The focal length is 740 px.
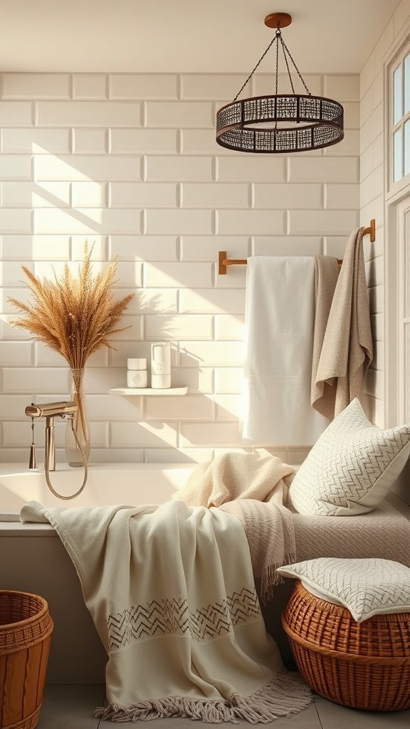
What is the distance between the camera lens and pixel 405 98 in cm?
293

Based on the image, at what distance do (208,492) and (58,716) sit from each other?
1075 mm

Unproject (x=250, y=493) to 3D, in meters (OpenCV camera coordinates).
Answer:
(0.18, 0.51, 2.91)

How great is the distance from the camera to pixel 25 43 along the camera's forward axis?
323cm

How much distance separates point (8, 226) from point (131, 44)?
1.04 meters

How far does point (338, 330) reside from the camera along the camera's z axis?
3328mm

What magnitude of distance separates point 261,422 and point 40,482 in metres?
1.07

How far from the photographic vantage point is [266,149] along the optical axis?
3.08m

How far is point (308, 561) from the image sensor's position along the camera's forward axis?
92.0 inches

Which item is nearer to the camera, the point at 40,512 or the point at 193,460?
the point at 40,512

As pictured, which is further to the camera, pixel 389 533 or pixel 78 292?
pixel 78 292

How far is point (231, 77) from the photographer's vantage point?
3582mm

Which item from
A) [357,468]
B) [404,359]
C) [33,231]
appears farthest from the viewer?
[33,231]

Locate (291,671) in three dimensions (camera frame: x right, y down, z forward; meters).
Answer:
(0.29, 1.04, 2.49)

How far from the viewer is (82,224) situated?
11.9 feet

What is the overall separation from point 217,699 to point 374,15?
2.60m

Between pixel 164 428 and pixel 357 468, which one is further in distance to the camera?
pixel 164 428

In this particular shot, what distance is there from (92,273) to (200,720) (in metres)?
2.16

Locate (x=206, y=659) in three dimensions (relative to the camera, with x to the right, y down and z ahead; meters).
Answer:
(0.01, 0.93, 2.33)

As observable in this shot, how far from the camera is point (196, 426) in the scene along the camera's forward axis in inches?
144

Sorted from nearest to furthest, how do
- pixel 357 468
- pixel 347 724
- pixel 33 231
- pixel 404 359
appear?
pixel 347 724 → pixel 357 468 → pixel 404 359 → pixel 33 231

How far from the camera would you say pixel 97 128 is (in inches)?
141

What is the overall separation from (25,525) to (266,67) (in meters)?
2.38
